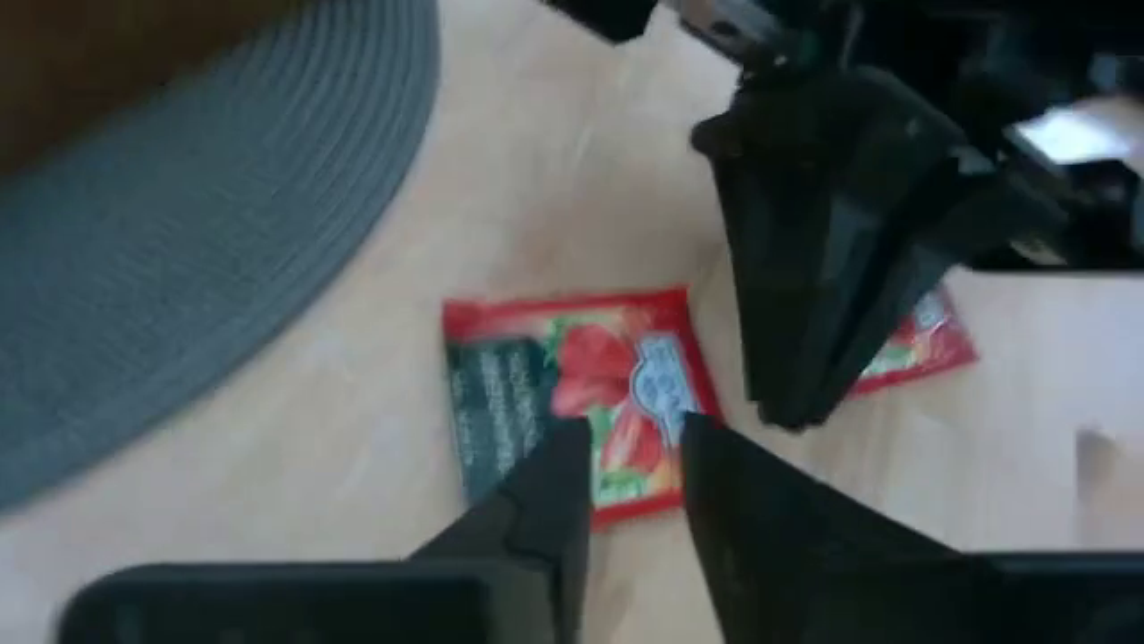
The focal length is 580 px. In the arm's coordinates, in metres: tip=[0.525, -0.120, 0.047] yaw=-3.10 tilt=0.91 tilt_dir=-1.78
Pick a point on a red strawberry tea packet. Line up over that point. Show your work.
Red strawberry tea packet: pixel (594, 358)
Going straight down, the gripper lands at: (562, 487)
Gap right in the image: about 0.006 m
Gap up in the image: about 0.035 m
Image right, in the arm's axes = (cos(yaw), sin(yaw)) = (cos(-3.10), sin(-3.10)) = (-0.999, -0.042)
Image up, in the arm's axes = (-sin(yaw), cos(yaw)) = (0.042, -0.999)
Move = gap right * image right + gap up * image up = 0.006 * (-0.999, -0.042) + 0.035 * (0.042, -0.999) = (-0.005, -0.035) m
New position = tip + move = (0.525, -0.120) + (-0.005, -0.035) = (0.520, -0.155) m
Length of the move = sqrt((-0.005)^2 + (-0.035)^2) = 0.035 m
Lined up to begin with (within 0.02 m)? 0.035 >= 0.02, so no
